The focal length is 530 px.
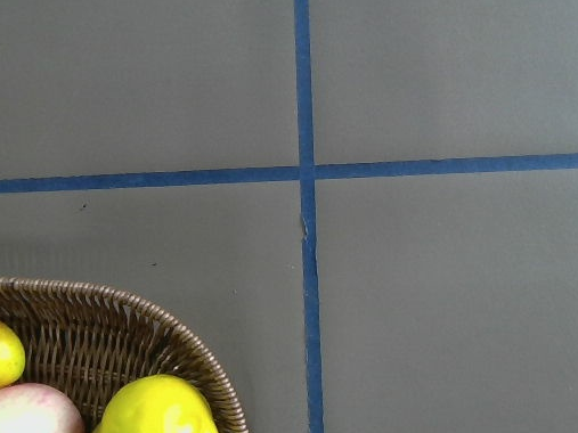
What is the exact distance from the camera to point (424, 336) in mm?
366

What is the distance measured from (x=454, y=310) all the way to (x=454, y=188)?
84 millimetres

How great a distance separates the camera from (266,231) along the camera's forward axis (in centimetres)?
36.8

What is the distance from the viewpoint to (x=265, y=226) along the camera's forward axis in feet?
1.206

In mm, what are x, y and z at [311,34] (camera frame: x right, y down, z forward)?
(16, -127, 366)

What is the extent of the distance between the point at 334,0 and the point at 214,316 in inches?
9.28

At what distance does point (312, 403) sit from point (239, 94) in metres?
0.222

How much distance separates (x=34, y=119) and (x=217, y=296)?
0.599ft

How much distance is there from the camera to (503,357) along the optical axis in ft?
1.198

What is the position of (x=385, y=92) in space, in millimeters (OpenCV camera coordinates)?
(67, -86, 364)

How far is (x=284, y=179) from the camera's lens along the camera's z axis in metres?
0.367

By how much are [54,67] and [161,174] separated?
110 millimetres

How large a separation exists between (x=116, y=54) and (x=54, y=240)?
14.0 cm

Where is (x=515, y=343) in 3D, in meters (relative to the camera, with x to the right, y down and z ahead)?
(0.154, 0.086, 0.365)

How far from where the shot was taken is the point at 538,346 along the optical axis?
0.364 meters

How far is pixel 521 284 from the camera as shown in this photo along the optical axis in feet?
1.193

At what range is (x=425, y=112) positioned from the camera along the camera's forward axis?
364mm

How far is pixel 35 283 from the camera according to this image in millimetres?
322
